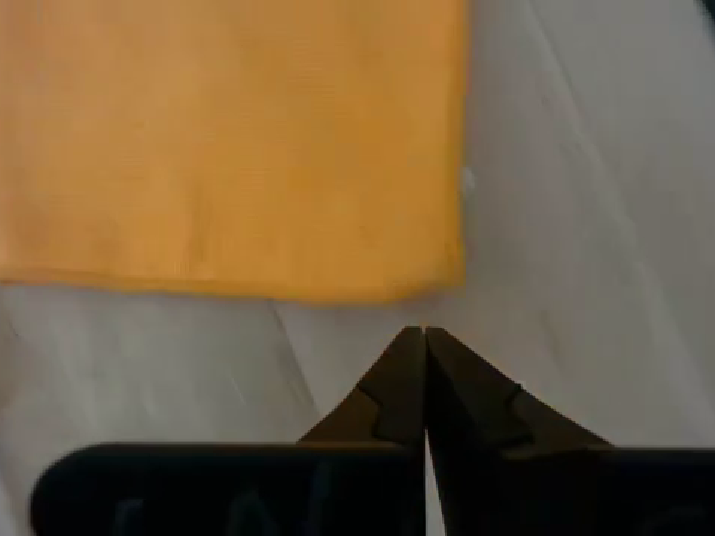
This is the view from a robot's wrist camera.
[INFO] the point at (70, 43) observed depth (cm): 20.0
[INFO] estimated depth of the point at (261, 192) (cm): 18.8
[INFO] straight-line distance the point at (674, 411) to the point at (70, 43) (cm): 27.2
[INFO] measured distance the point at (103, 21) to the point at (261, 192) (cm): 9.5
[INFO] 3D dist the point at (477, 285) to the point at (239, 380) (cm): 9.9
